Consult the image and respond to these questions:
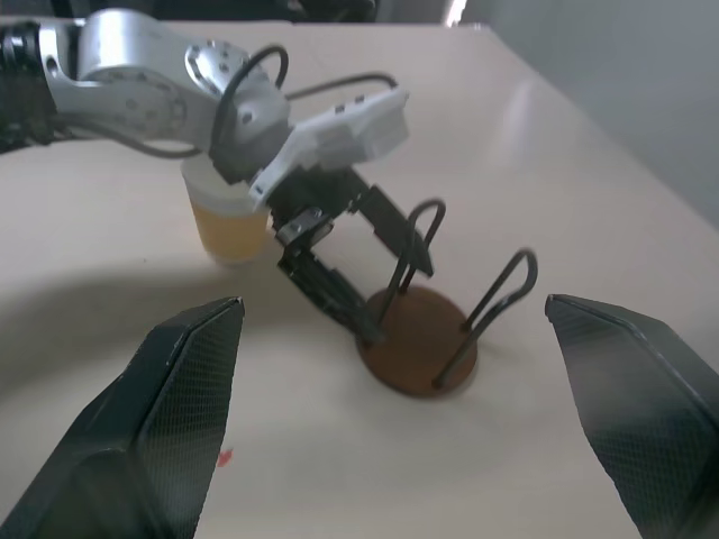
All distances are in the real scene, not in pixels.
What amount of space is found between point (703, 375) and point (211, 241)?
34.5 centimetres

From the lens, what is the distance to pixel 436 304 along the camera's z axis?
1.278ft

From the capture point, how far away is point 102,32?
24.1 centimetres

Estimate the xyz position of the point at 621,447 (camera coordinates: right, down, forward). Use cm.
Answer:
(4.6, 3.0, 7.5)

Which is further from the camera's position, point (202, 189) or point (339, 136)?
point (202, 189)

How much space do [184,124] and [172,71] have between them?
30 millimetres

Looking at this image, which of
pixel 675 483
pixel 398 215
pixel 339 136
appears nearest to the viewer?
pixel 675 483

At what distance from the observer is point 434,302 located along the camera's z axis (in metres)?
0.390

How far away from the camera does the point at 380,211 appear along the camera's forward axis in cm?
30.9

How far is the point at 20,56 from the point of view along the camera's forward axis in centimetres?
23.6

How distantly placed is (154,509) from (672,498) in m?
0.075

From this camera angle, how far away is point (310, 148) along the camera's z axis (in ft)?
0.798

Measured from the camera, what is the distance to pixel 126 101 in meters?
0.250

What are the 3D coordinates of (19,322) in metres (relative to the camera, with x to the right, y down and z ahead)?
(-0.246, 0.040, 0.323)

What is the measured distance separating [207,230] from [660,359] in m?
0.330

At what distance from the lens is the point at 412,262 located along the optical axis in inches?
12.70

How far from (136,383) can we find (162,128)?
0.240 meters

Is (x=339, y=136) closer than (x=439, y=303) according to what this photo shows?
Yes

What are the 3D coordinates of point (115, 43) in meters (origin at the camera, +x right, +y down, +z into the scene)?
(-0.130, -0.124, 0.239)

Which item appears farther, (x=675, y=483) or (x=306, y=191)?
(x=306, y=191)

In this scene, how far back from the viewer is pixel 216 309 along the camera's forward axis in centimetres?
8.8

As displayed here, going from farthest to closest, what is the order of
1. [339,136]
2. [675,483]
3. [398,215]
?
1. [398,215]
2. [339,136]
3. [675,483]

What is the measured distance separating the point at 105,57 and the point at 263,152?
9.6cm
